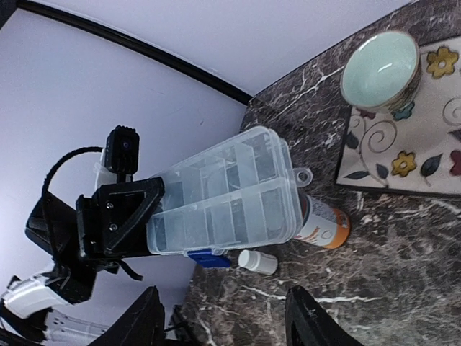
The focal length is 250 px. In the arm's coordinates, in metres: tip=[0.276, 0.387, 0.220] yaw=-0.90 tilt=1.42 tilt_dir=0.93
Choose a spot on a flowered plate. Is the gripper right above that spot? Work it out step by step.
Flowered plate: at (405, 151)
Where the gripper would land: (411, 309)
Error right in the image ≈ 0.075 m (measured parallel to the ground, though from here the point appears left of the landing spot)
Error up in the image ≈ 0.159 m
Image right, in the arm's axes = (cos(yaw), sin(yaw)) = (cos(-0.90), sin(-0.90)) = (0.622, -0.783)
Image up, in the arm's axes = (-sin(yaw), cos(yaw)) = (0.783, 0.622)
Move = error right × image right + error up × image up = 0.075 × (0.622, -0.783) + 0.159 × (0.783, 0.622) = (0.171, 0.040) m
Goal = tip + move = (0.276, 0.387) + (0.171, 0.040) = (0.447, 0.427) m
Length of the move = √(0.171² + 0.040²) = 0.176 m
Lined up (within 0.02 m)? 0.176 ≥ 0.02, so no
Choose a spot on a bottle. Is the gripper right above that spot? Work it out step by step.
Bottle: at (325, 228)
Where the gripper would land: (411, 309)
Error right in the image ≈ -0.047 m
Error up in the image ≈ 0.116 m
Image right, in the arm's axes = (cos(yaw), sin(yaw)) = (cos(-0.90), sin(-0.90)) = (0.622, -0.783)
Image up, in the arm's axes = (-sin(yaw), cos(yaw)) = (0.783, 0.622)
Move = error right × image right + error up × image up = -0.047 × (0.622, -0.783) + 0.116 × (0.783, 0.622) = (0.062, 0.109) m
Goal = tip + move = (0.276, 0.387) + (0.062, 0.109) = (0.338, 0.496) m
Length of the move = √(0.062² + 0.109²) = 0.125 m
Lined up (within 0.02 m)? 0.125 ≥ 0.02, so no
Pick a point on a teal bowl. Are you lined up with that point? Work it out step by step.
Teal bowl: at (382, 75)
Where the gripper would land: (411, 309)
Error right in the image ≈ 0.122 m (measured parallel to the ground, though from here the point appears left of the landing spot)
Error up in the image ≈ 0.249 m
Image right, in the arm's axes = (cos(yaw), sin(yaw)) = (cos(-0.90), sin(-0.90)) = (0.622, -0.783)
Image up, in the arm's axes = (-sin(yaw), cos(yaw)) = (0.783, 0.622)
Move = error right × image right + error up × image up = 0.122 × (0.622, -0.783) + 0.249 × (0.783, 0.622) = (0.271, 0.059) m
Goal = tip + move = (0.276, 0.387) + (0.271, 0.059) = (0.547, 0.446) m
Length of the move = √(0.271² + 0.059²) = 0.277 m
Lined up (within 0.02 m)? 0.277 ≥ 0.02, so no
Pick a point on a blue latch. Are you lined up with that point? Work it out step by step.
Blue latch: at (204, 257)
Where the gripper would land: (411, 309)
Error right in the image ≈ -0.044 m
Error up in the image ≈ 0.043 m
Image right, in the arm's axes = (cos(yaw), sin(yaw)) = (cos(-0.90), sin(-0.90)) = (0.622, -0.783)
Image up, in the arm's axes = (-sin(yaw), cos(yaw)) = (0.783, 0.622)
Move = error right × image right + error up × image up = -0.044 × (0.622, -0.783) + 0.043 × (0.783, 0.622) = (0.006, 0.061) m
Goal = tip + move = (0.276, 0.387) + (0.006, 0.061) = (0.282, 0.448) m
Length of the move = √(0.006² + 0.061²) = 0.061 m
Lined up (within 0.02 m)? 0.061 ≥ 0.02, so no
